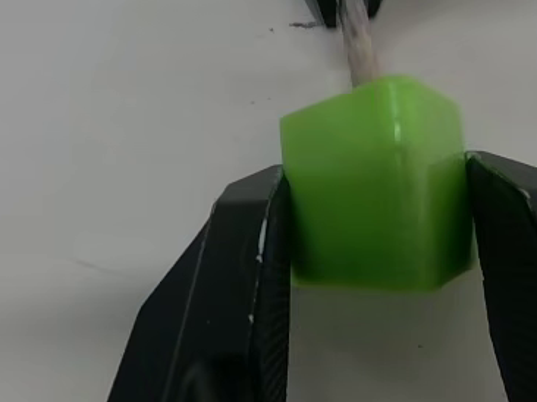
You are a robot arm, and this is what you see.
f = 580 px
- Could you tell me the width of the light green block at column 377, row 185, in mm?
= 27
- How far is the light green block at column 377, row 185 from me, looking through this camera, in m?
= 0.081
